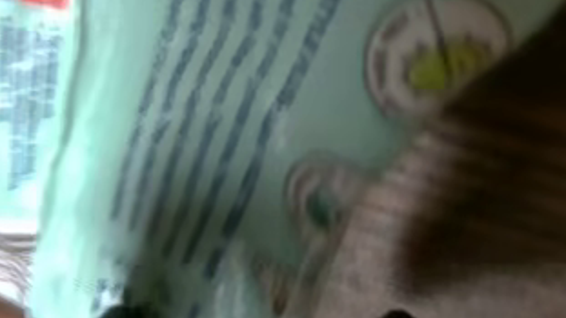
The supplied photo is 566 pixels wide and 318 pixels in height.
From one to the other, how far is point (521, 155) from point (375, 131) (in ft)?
0.067

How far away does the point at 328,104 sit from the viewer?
0.084m

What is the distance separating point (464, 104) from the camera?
0.082 metres

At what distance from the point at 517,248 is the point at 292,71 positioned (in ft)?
0.145

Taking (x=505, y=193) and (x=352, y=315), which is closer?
(x=505, y=193)

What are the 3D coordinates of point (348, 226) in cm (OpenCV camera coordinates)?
(1.1, 1.1, 9.9)

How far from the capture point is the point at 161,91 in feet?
0.285

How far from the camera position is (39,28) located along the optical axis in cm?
9.0

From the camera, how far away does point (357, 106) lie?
0.084 m

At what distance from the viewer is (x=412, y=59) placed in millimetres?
78

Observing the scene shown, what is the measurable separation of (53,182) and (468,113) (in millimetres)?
70

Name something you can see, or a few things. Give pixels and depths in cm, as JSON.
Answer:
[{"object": "packet", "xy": [232, 35], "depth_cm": 8.0}]

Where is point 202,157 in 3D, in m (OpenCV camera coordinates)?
(-0.012, 0.000, 0.090)

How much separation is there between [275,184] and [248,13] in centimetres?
2.7

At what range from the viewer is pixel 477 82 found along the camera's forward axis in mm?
80

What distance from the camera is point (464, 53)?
7.7 cm

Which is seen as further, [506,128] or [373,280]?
[373,280]
